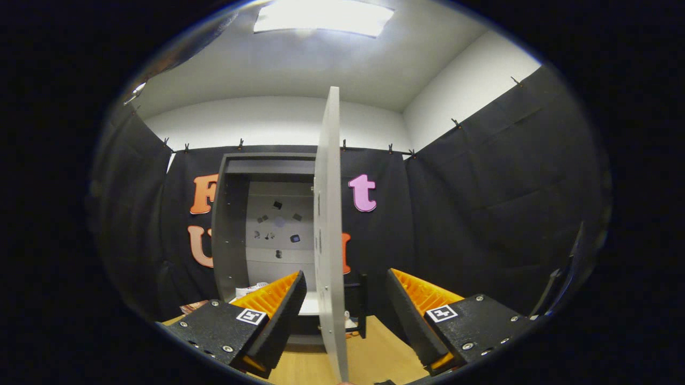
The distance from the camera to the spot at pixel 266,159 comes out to 57.3cm.
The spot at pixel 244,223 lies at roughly 71.2cm from the camera.
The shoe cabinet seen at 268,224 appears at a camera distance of 75.1cm.
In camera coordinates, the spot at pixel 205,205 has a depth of 83.6cm.
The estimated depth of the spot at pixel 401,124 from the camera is 197.0cm.
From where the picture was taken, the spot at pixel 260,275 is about 65.6cm away.
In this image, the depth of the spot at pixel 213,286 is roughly 67.1cm.
